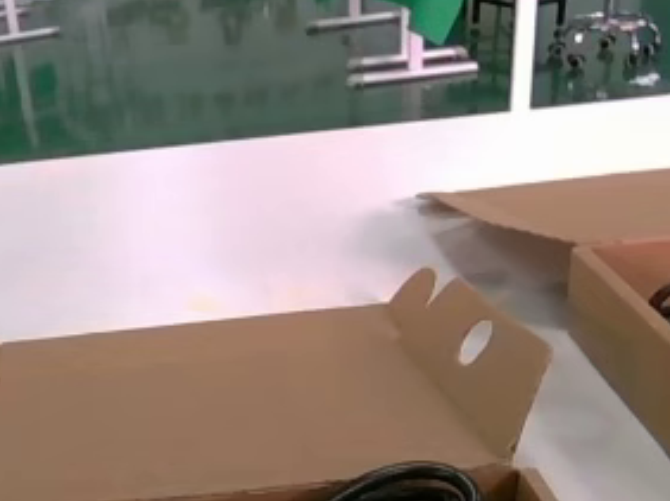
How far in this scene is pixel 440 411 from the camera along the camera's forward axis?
0.435m

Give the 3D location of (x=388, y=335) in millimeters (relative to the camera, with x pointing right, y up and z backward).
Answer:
(29, -49, -543)

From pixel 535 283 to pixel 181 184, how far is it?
0.335 meters

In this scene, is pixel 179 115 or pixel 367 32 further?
pixel 367 32

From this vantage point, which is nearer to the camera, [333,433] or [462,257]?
[333,433]

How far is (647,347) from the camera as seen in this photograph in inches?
18.25

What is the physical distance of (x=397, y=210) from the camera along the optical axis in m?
0.737

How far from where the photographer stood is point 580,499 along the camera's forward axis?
0.423 m

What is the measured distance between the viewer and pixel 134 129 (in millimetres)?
3671

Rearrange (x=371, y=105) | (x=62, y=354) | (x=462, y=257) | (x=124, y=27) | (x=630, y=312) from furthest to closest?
(x=124, y=27)
(x=371, y=105)
(x=462, y=257)
(x=62, y=354)
(x=630, y=312)

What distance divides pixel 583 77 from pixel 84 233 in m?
3.536

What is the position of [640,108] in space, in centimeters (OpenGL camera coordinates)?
(27.8, 13.0, -94.5)

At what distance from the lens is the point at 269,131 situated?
3.557m

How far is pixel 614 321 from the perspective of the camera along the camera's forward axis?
1.627 ft

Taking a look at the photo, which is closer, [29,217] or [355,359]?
[355,359]

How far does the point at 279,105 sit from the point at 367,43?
3.459ft

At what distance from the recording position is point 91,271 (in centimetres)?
65.4

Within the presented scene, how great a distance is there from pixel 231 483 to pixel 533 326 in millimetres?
253

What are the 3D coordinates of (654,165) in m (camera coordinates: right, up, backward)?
(0.248, 0.065, -0.801)

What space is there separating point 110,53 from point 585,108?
4.252m

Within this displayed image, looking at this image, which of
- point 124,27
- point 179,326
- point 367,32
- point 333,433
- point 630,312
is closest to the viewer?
point 333,433

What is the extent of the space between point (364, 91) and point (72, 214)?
331.3 centimetres

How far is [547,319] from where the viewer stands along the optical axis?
1.883ft
